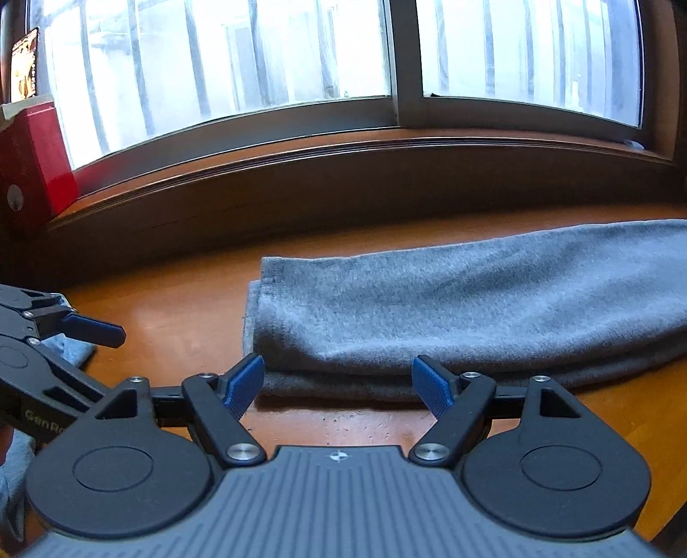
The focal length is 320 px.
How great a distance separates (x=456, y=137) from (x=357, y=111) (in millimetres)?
153

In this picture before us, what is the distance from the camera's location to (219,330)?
0.769ft

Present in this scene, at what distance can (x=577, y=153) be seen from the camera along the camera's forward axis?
0.35 metres

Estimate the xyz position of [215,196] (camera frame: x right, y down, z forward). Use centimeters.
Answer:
(-14.3, -10.2, 30.7)

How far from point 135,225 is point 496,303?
379mm

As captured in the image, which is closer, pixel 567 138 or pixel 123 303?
pixel 123 303

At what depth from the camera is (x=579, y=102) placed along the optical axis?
43.1 cm

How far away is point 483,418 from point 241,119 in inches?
18.39

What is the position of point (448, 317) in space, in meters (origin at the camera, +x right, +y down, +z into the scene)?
(0.068, 0.017, 0.213)

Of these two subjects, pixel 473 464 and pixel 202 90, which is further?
pixel 202 90

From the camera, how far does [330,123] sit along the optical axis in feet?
1.34

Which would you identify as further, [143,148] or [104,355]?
[143,148]

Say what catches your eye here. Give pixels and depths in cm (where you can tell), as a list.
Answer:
- red box (34,159)
- grey garment (451,313): 21.5 cm
- window (241,56)

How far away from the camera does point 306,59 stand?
380 millimetres

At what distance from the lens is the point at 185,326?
0.24 m

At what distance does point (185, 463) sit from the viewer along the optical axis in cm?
4.9

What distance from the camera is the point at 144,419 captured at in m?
0.06

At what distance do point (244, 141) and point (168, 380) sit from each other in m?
0.35
